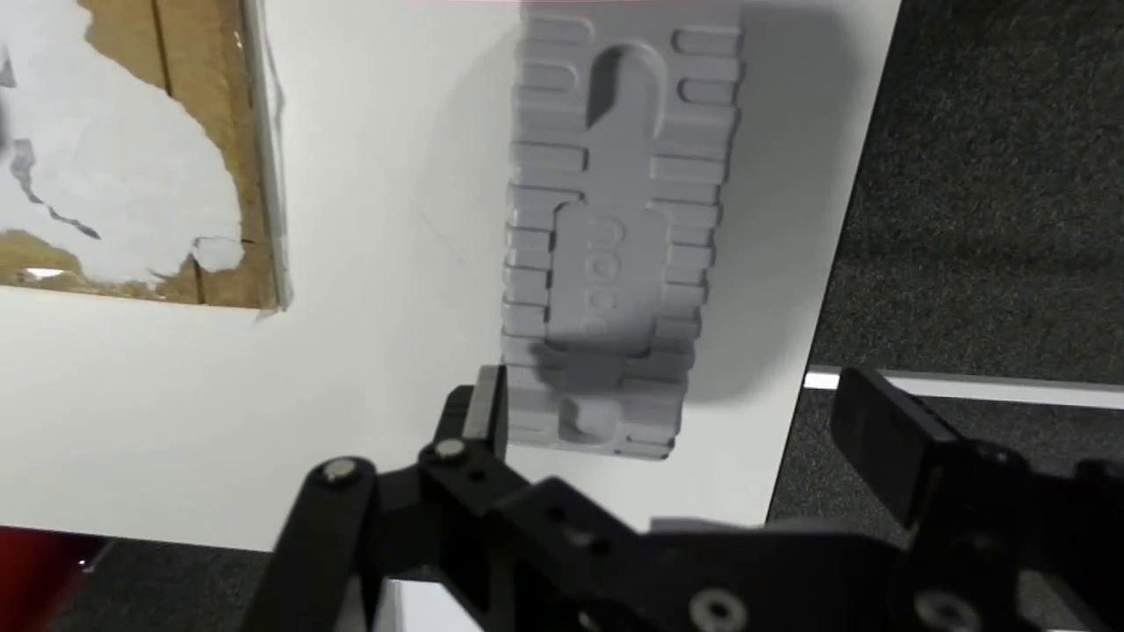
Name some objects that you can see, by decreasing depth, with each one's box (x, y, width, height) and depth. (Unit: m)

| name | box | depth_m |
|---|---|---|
| brown cardboard box | [0, 0, 277, 309] | 0.187 |
| gray plastic tray | [502, 0, 239, 458] | 0.140 |

